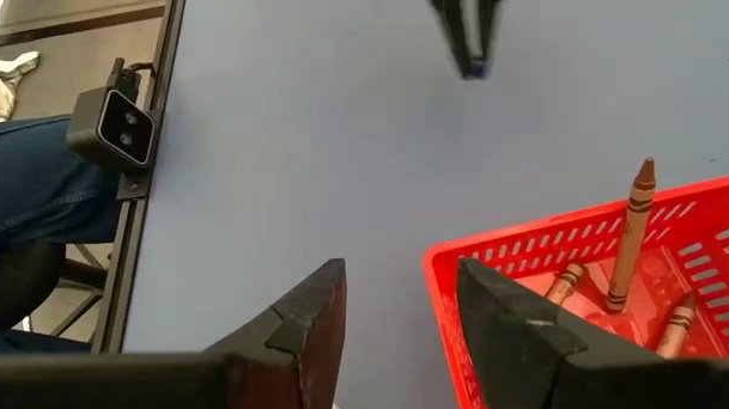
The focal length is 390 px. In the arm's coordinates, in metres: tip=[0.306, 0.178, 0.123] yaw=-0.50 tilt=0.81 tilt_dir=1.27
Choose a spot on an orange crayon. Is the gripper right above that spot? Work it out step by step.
Orange crayon: at (643, 190)
Where the gripper would land: (428, 334)
Gap right in the picture ≈ 0.097 m
Gap up in the picture ≈ 0.047 m
Picture right, in the arm's axes = (cos(yaw), sin(yaw)) = (cos(-0.50), sin(-0.50)) = (0.878, -0.479)
Picture up, in the arm's axes = (-sin(yaw), cos(yaw)) = (0.479, 0.878)
Move = gap right · picture right + gap up · picture up = 0.097 · (0.878, -0.479) + 0.047 · (0.479, 0.878) = (0.108, -0.005) m
New position = tip + move = (0.306, 0.178) + (0.108, -0.005) = (0.414, 0.173) m
Distance to move = √(0.108² + (-0.005)²) = 0.108 m
Lined up (within 0.02 m)? 0.108 ≥ 0.02, so no
